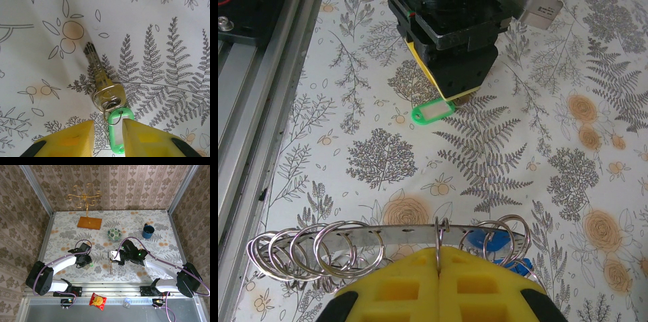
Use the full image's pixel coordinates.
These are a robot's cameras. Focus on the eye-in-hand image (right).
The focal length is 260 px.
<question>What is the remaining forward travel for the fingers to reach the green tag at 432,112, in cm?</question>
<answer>Approx. 19.7 cm.</answer>
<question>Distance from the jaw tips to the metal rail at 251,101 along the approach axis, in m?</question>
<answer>It's 0.172 m.</answer>
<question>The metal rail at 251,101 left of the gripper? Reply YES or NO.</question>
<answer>YES</answer>
